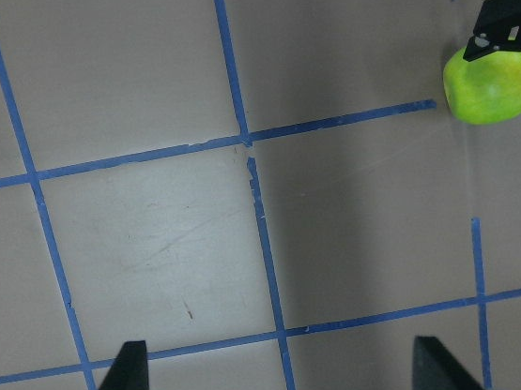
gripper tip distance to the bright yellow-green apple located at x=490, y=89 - 35.5 centimeters
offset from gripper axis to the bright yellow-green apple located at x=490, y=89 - right: 21.5 centimeters, up: 12.6 centimeters
